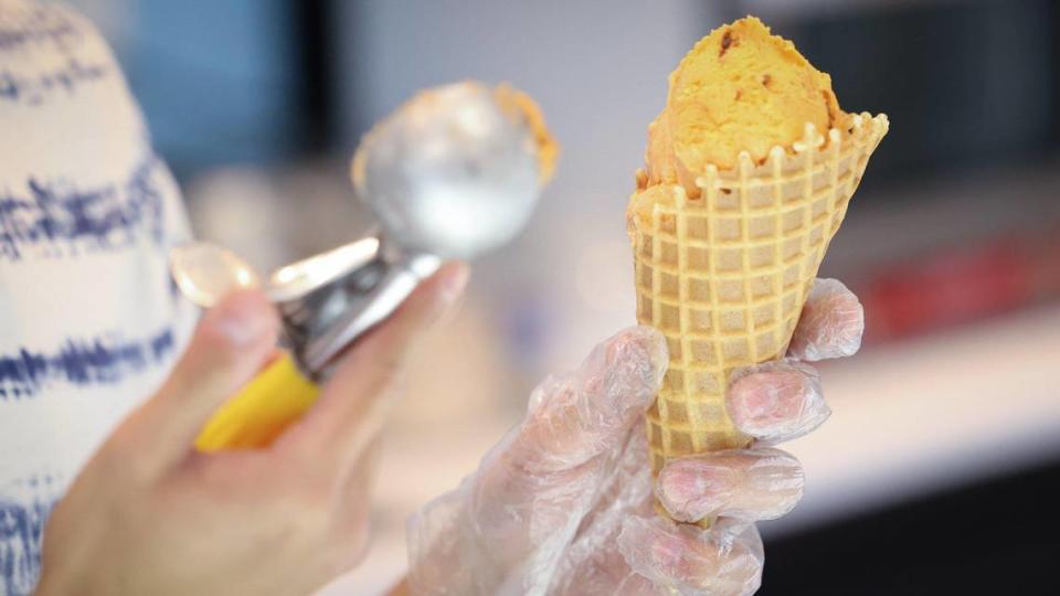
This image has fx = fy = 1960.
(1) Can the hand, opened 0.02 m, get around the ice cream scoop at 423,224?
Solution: No.
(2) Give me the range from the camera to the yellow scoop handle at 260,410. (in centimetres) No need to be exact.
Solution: 66 cm.
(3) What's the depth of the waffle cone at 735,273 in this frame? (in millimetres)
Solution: 523 mm.
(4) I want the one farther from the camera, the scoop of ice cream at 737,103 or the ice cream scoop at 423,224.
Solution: The ice cream scoop.
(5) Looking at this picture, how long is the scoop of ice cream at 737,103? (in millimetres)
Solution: 49 mm.
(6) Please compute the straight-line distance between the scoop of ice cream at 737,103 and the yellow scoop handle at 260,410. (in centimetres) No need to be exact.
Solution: 23 cm.
